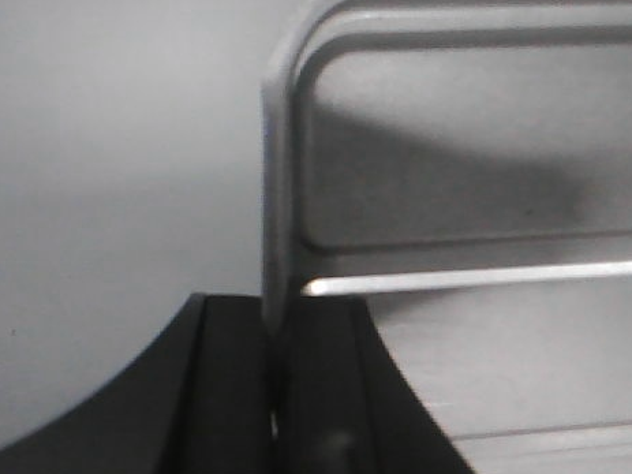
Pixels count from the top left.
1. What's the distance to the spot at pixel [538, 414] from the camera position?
About 195 mm from the camera.
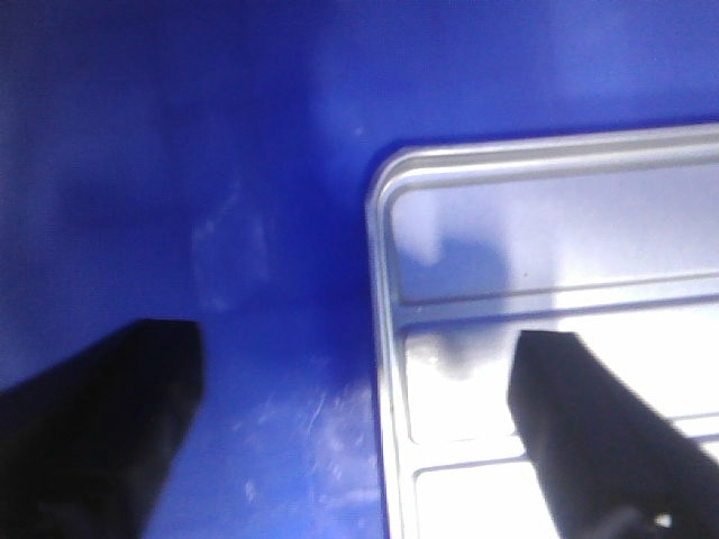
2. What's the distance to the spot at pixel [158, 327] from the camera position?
About 107 mm from the camera.
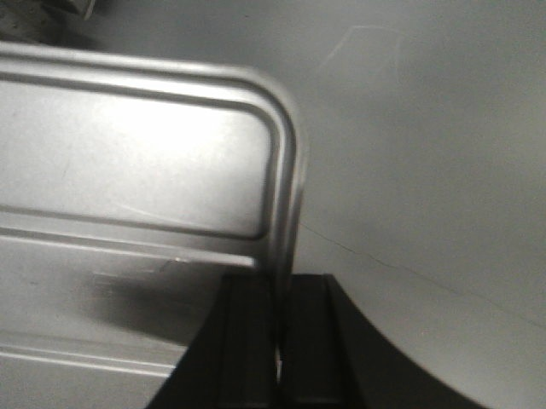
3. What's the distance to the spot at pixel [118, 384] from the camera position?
About 144 mm from the camera.
